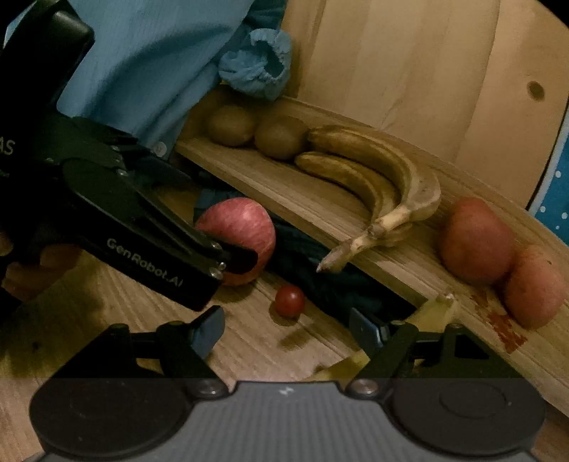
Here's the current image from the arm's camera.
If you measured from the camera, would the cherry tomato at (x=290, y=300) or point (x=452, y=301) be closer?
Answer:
point (x=452, y=301)
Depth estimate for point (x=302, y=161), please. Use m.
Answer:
0.258
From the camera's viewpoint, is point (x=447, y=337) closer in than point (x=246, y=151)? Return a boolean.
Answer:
True
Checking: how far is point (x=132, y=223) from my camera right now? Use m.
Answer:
0.087
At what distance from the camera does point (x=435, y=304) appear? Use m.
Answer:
0.134
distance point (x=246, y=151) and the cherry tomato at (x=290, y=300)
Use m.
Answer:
0.181
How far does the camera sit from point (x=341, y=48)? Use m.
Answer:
0.241
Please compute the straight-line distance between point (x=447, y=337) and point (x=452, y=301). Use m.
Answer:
0.068
